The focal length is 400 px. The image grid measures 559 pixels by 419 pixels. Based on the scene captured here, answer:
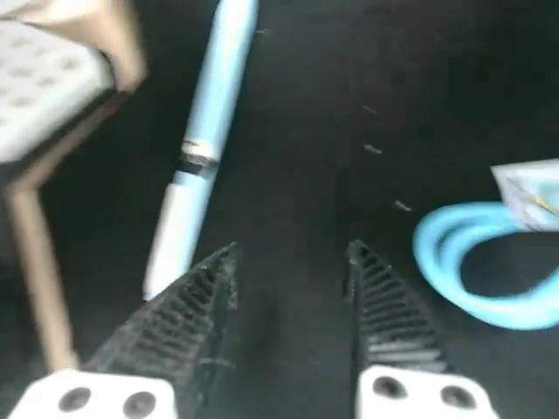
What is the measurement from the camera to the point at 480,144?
0.625 feet

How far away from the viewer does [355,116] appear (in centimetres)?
18.5

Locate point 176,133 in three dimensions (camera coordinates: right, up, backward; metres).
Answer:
(-0.046, 0.034, -0.185)

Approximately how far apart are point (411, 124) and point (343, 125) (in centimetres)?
3.3

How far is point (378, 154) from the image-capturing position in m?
0.185

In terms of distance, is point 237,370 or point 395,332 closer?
point 395,332

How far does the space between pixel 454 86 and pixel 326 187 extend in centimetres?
8.0

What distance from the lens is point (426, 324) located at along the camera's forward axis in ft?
0.323

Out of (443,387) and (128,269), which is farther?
(128,269)

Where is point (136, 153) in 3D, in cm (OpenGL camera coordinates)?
(-6.4, 2.4, -18.3)

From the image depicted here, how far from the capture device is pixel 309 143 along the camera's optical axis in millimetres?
181

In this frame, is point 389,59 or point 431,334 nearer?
point 431,334

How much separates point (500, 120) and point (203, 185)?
0.146 metres

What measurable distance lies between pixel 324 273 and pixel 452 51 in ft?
0.404

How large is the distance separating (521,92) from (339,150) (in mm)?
97

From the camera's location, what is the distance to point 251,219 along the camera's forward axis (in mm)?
180

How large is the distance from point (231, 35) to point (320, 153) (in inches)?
2.61

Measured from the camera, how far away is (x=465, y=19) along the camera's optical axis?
193mm

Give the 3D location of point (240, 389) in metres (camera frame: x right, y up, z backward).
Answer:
(-0.015, -0.082, -0.176)

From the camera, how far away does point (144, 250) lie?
0.182 meters

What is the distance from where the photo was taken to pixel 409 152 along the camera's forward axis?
187mm
